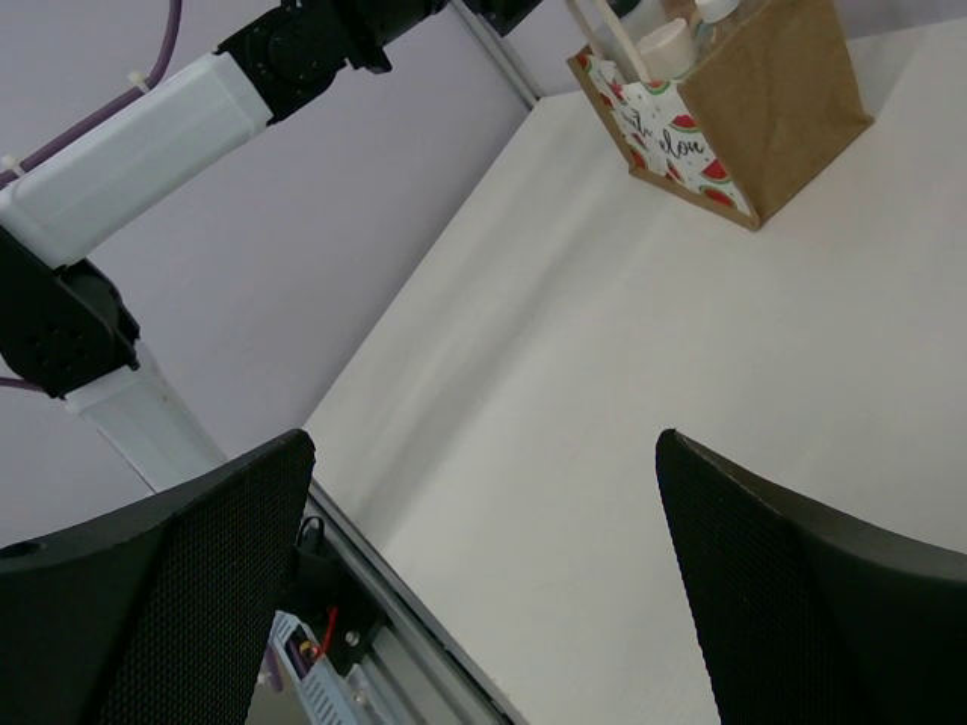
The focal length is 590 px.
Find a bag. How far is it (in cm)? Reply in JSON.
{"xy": [733, 136], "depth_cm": 49.0}
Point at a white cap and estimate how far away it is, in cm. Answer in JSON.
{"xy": [670, 53], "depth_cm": 50.5}
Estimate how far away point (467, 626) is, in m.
0.504
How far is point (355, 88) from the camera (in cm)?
83.8
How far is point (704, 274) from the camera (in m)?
0.548
